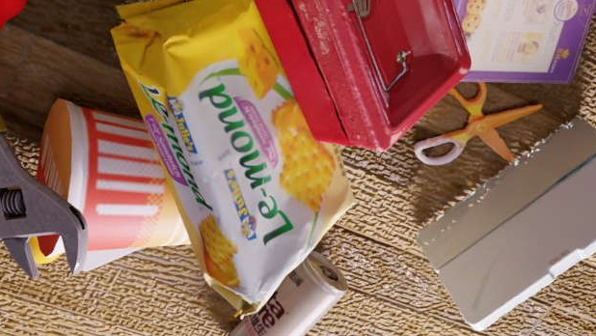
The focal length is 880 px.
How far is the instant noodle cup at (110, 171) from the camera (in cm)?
72.2
